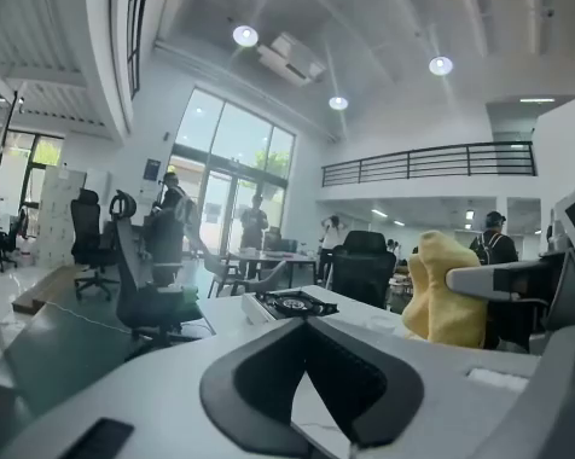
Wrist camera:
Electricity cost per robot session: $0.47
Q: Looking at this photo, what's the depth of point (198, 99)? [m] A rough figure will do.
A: 3.9m
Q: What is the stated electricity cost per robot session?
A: $0.47 per session
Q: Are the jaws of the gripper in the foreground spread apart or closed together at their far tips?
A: The jaws meet at their far tips.
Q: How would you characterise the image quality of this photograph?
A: The image is somewhat hazy and soft, with noticeable wide-angle distortion.
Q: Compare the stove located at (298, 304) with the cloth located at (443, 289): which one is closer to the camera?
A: the cloth
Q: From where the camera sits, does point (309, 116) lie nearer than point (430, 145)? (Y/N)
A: N
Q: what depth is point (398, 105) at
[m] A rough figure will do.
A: 4.1m
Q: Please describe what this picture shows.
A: The picture shows a wide-angle view from a gripper over a light-coloured table in a bright, high-ceilinged room with office chairs, a small burner, a yellow cloth-like item, several people and a railed upper level.
